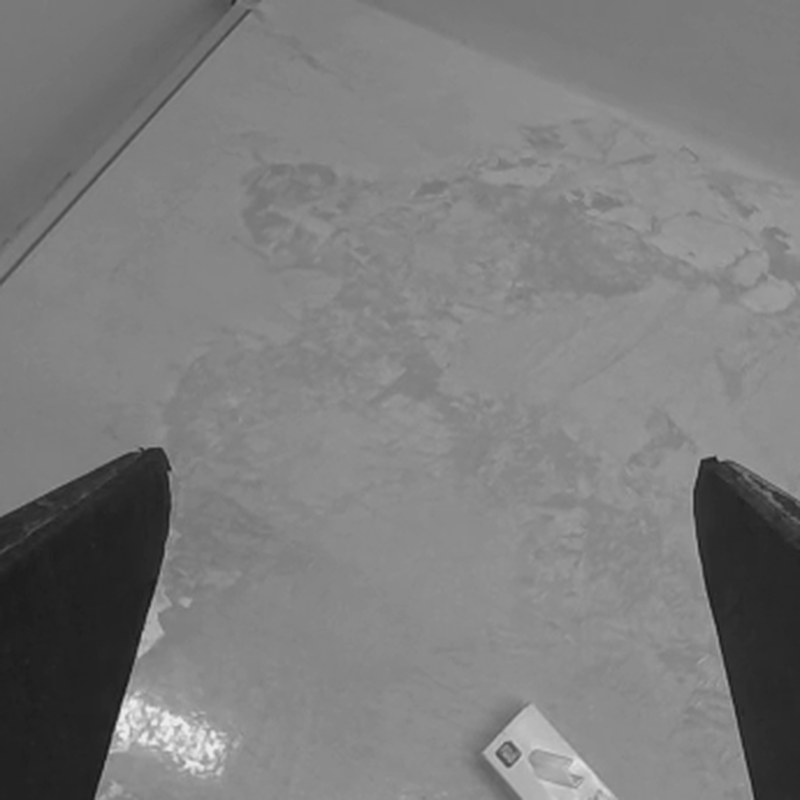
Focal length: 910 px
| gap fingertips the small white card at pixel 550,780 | 10.8 inches. |
